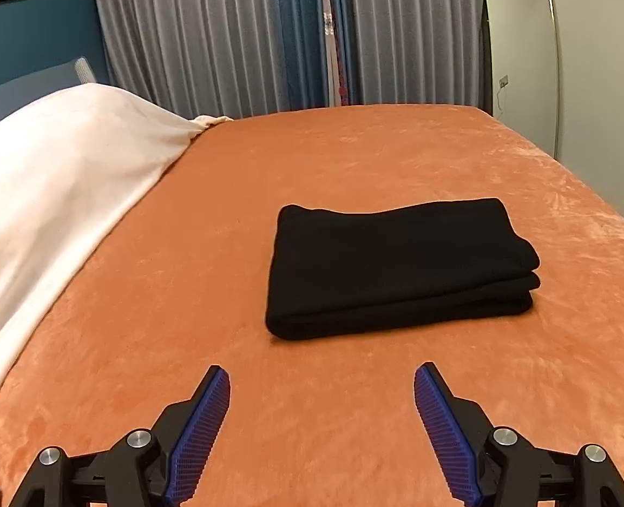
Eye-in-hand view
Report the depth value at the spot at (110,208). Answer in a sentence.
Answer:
I'd estimate 0.701 m.
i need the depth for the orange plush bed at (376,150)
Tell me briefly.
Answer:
0.898 m.
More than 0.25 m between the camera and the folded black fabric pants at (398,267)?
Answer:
Yes.
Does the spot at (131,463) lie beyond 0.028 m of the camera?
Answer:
Yes.
